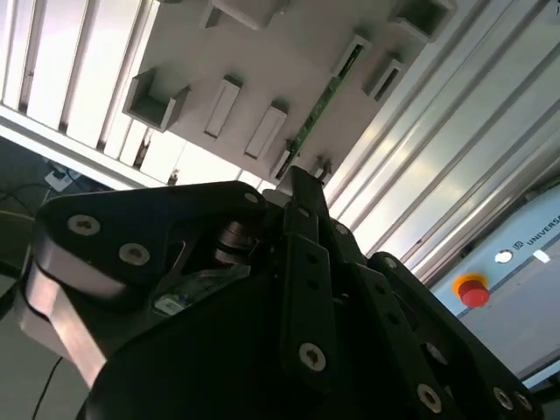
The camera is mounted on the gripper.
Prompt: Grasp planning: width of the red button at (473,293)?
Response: 1.1 in

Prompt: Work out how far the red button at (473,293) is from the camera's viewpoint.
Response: 14.5 in

